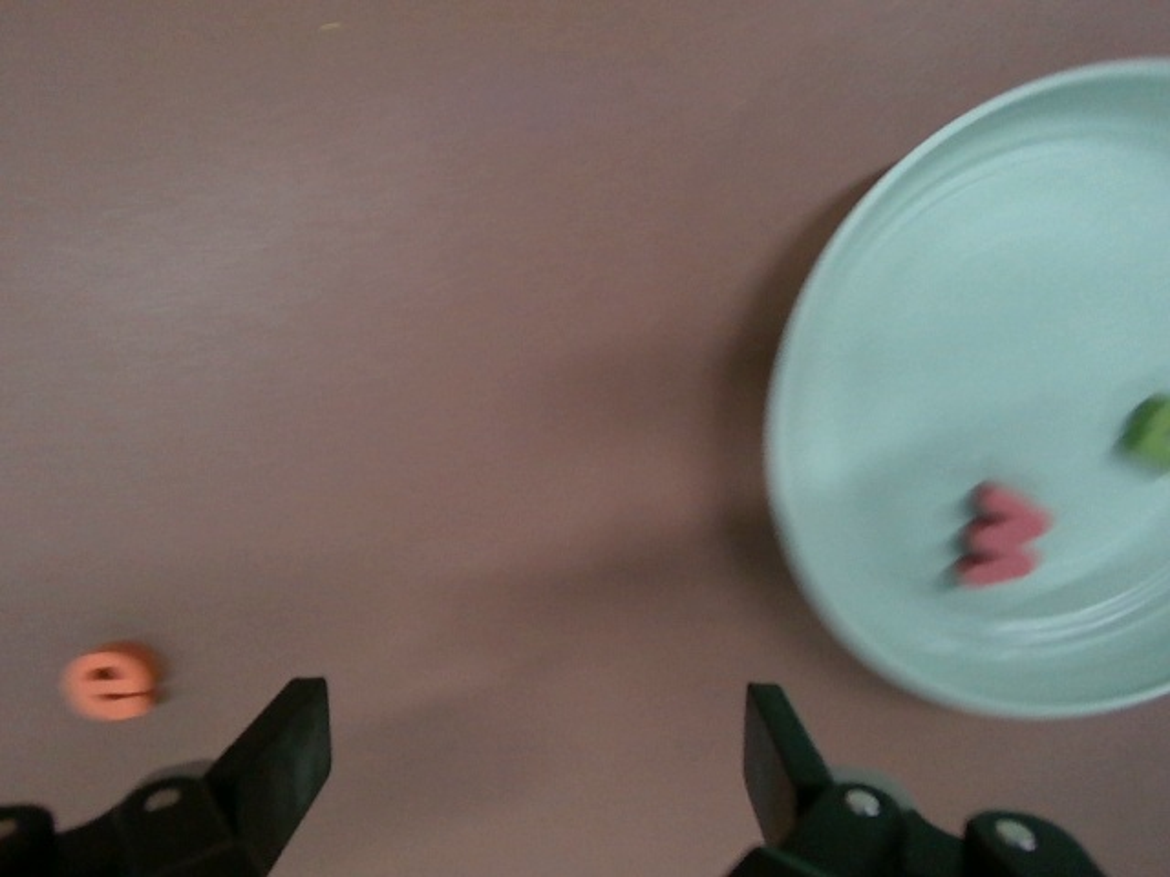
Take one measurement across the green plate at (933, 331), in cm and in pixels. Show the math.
Physical span ≈ 18.5 cm
Edge pixels: (967, 114), (967, 707)
Span in the image = 707 − 114 = 593 px
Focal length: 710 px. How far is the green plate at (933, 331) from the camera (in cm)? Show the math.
Distance from the camera = focal length × physical span / span in the image = 710 × 18.5 / 593 = 22.2 cm
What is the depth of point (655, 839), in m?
0.27
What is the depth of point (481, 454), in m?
0.23
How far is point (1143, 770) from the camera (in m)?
0.27
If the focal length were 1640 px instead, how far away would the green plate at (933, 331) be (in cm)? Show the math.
Distance from the camera = focal length × physical span / span in the image = 1640 × 18.5 / 593 = 51.2 cm
